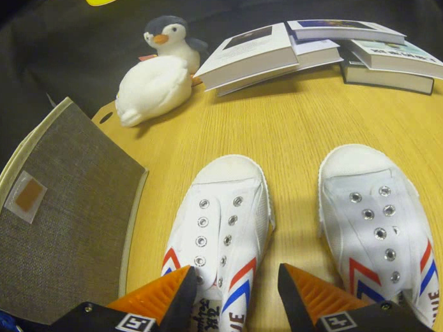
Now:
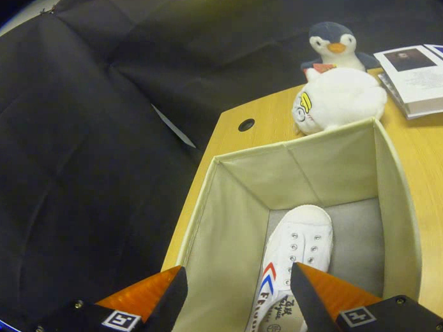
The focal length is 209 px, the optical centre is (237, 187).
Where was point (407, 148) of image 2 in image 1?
[196, 123]
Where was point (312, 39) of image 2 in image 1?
[144, 35]
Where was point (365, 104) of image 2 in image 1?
[156, 86]
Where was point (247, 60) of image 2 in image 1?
[120, 58]
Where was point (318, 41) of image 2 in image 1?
[147, 36]
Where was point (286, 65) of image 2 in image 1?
hidden
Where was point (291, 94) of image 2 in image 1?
hidden
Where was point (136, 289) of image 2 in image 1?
on the gripper
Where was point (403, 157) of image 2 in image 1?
[186, 132]
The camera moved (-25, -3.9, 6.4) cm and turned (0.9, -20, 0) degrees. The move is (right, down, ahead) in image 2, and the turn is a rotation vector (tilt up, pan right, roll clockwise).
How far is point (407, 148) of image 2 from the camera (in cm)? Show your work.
In image 1: (196, 123)
Lens distortion: too large to triangulate
Depth: about 27.2 cm
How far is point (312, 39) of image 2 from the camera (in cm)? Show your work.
In image 1: (144, 35)
Lens distortion: too large to triangulate
Depth: about 31.6 cm
